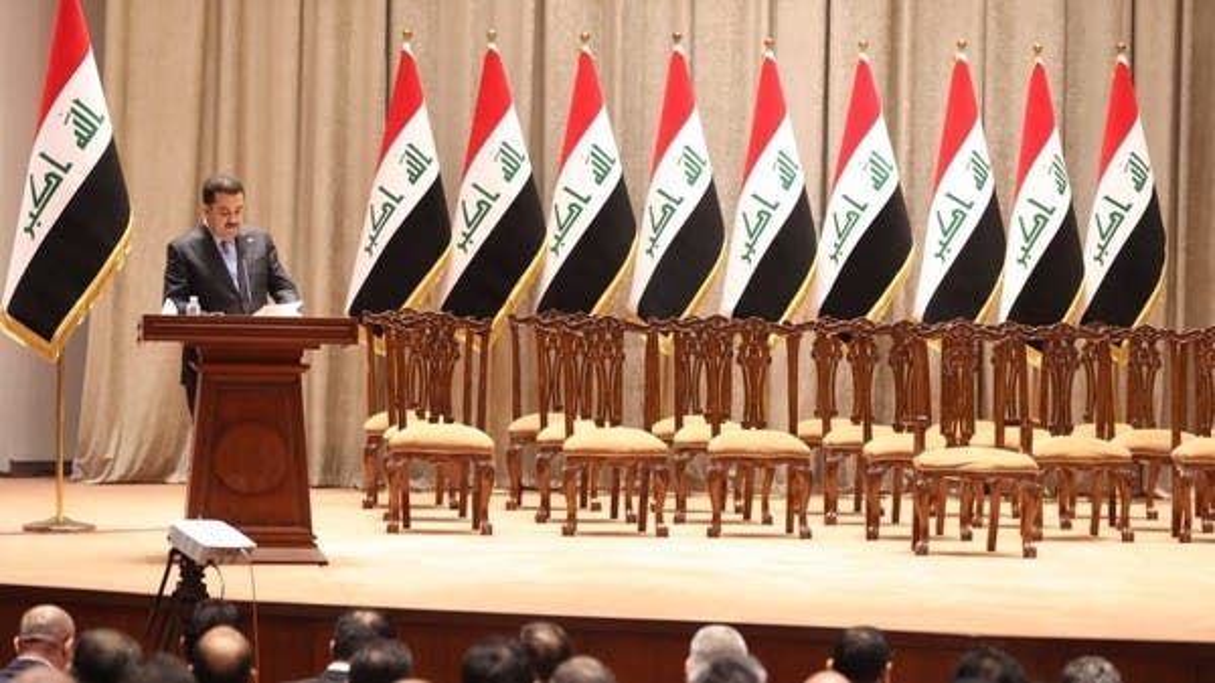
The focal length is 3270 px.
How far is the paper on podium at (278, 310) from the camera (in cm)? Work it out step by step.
Edge pixels: (254, 313), (302, 313)
Physical size ≈ 16.8 cm
Size in pixels = 302 - 254 = 48 px
Distance from the camera = focal length * physical size / size in pixels = 3270 * 16.8 / 48 = 1144.5 cm
